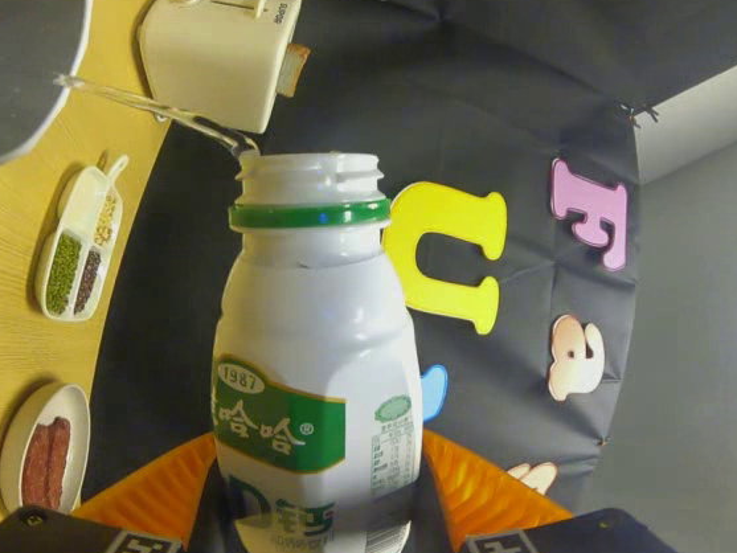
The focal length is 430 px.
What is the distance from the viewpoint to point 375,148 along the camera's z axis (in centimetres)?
97.3

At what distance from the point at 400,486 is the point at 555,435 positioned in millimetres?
1129

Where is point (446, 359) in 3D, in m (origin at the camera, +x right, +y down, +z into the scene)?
(0.174, 0.210, 0.936)

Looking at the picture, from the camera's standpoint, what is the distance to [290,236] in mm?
88

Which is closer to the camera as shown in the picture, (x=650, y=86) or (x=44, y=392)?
(x=44, y=392)

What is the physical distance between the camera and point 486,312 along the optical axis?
100.2 centimetres

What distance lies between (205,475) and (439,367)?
862mm

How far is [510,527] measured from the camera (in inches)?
3.22

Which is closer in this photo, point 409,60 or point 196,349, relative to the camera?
point 196,349

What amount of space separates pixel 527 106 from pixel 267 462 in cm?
136.3

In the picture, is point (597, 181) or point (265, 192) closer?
point (265, 192)

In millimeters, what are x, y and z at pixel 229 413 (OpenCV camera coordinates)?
(-32, 38, 95)

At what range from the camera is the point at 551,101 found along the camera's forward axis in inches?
46.84

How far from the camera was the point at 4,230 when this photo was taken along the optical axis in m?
0.252

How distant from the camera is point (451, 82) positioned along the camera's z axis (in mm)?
1086

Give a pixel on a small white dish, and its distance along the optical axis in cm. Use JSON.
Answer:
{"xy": [44, 446], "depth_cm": 33.9}

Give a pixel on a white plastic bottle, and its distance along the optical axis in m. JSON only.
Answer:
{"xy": [314, 390], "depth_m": 0.086}

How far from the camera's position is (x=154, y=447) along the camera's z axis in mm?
679

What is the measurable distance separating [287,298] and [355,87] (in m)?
1.040
